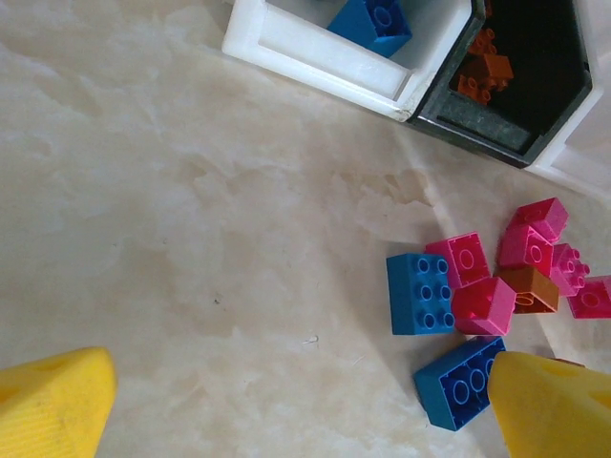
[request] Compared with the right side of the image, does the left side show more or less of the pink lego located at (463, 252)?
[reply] less
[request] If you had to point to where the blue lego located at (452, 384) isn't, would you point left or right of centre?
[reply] left
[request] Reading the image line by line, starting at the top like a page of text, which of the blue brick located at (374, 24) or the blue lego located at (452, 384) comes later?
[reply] the blue lego
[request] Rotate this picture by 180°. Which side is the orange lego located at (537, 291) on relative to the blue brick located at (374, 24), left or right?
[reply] left
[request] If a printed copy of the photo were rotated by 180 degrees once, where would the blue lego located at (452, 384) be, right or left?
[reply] left
